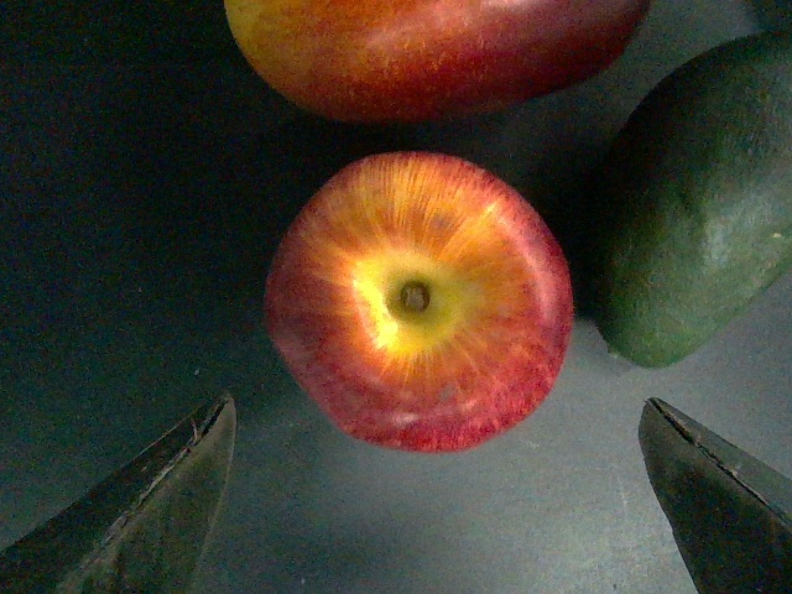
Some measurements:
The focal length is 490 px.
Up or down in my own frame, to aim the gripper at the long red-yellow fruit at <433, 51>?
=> up
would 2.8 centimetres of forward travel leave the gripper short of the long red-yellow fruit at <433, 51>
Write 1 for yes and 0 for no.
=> 1
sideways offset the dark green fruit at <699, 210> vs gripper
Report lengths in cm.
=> right: 6.7 centimetres
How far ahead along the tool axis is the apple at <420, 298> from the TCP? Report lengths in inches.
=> 0.7 inches
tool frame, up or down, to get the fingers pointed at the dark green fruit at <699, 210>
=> up
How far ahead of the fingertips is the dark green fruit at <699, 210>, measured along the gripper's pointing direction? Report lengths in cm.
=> 4.0 centimetres
